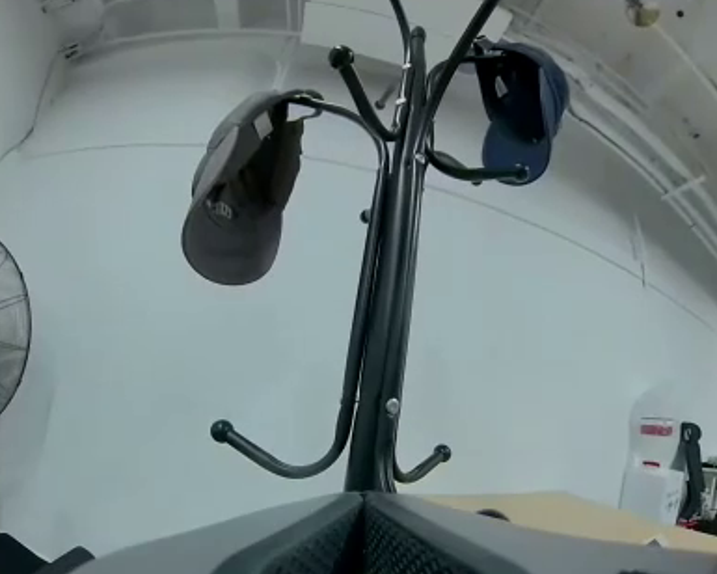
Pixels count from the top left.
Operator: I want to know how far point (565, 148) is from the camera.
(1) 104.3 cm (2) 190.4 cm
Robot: (2) 190.4 cm
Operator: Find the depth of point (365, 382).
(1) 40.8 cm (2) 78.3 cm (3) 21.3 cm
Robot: (3) 21.3 cm
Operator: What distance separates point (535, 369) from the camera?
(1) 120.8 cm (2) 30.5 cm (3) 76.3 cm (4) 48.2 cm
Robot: (1) 120.8 cm
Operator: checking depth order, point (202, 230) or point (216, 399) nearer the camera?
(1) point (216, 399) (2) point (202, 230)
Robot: (2) point (202, 230)
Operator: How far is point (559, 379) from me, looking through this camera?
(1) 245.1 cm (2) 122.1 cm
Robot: (2) 122.1 cm
